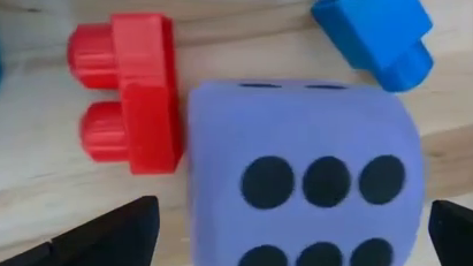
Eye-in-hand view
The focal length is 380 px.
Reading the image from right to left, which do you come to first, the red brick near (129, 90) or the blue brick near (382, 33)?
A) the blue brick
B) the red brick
A)
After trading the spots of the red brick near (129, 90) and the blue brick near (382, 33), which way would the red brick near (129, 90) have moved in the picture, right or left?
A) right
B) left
A)
